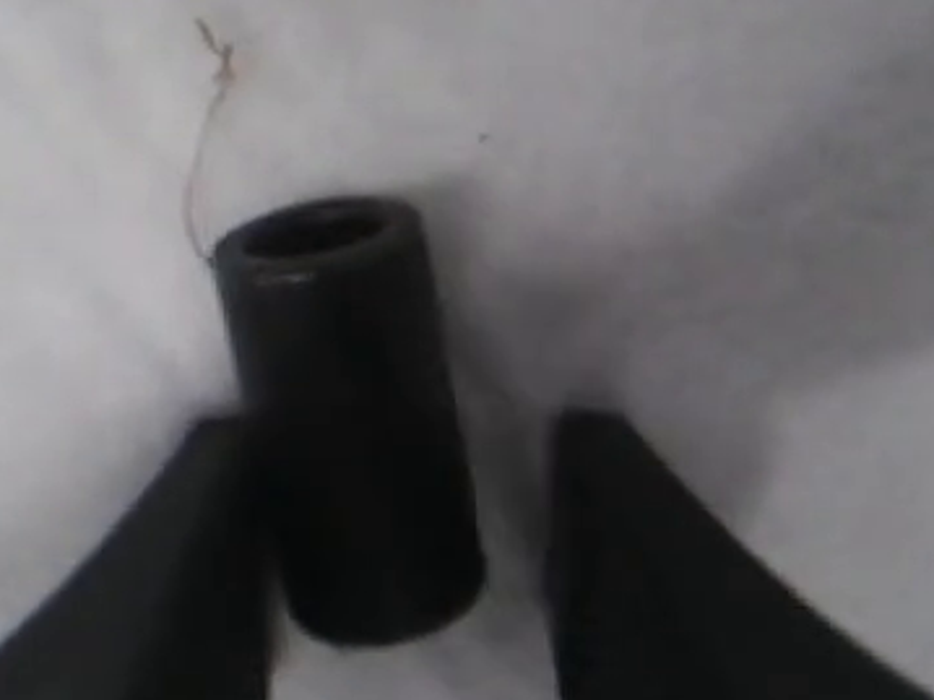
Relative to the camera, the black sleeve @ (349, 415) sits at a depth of 99 mm.
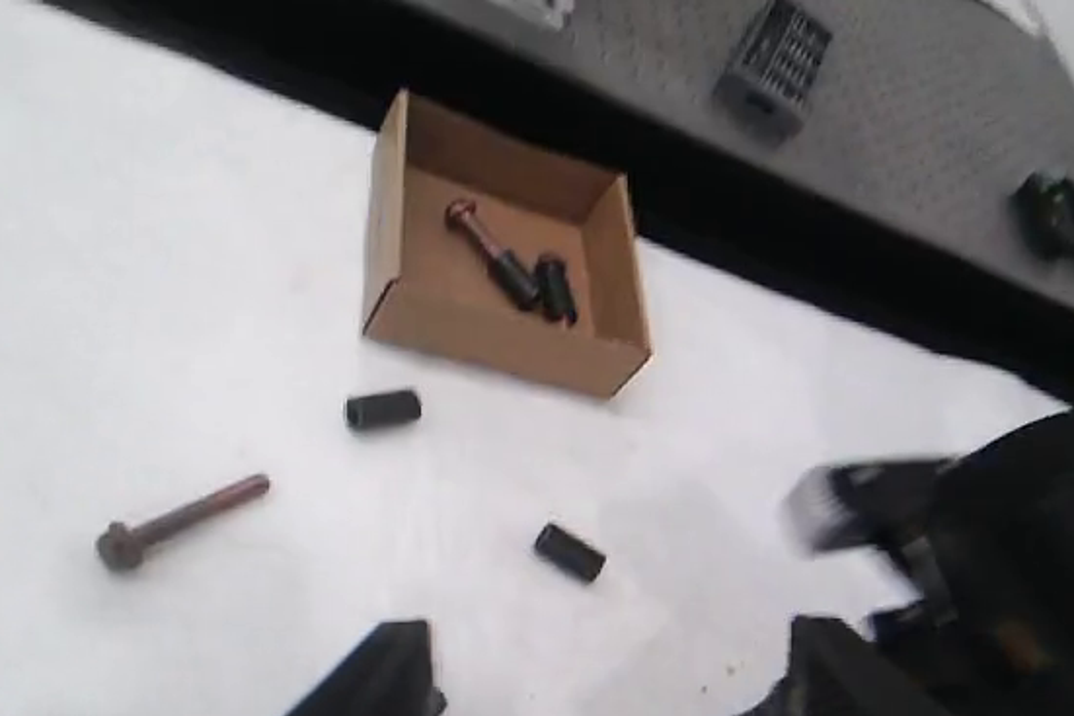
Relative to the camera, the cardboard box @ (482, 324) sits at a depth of 490 mm.
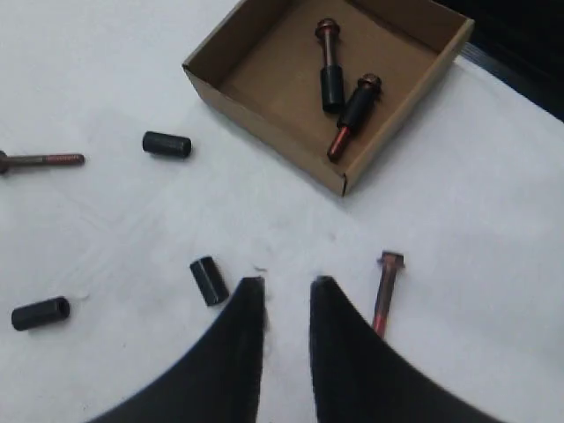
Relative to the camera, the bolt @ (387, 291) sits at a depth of 290 mm.
